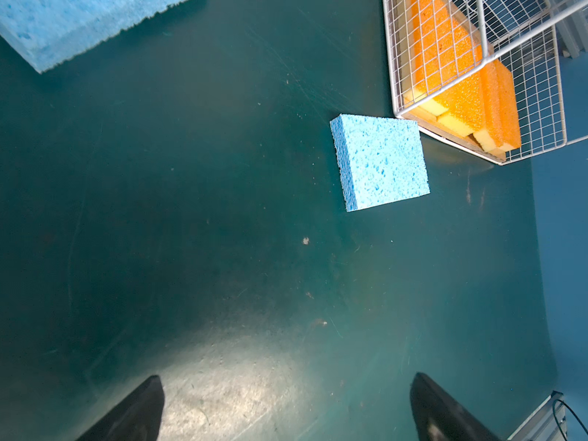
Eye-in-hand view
camera-to-point (105, 209) distance:
0.121 metres
depth excess of point (537, 160) over point (225, 394):
0.415 metres
front-most of point (162, 16), point (146, 349):
point (146, 349)
point (377, 168) depth value:
0.227 metres
point (247, 196) depth:
0.166 metres
point-to-point distance point (146, 349)–point (377, 168):
0.211 metres
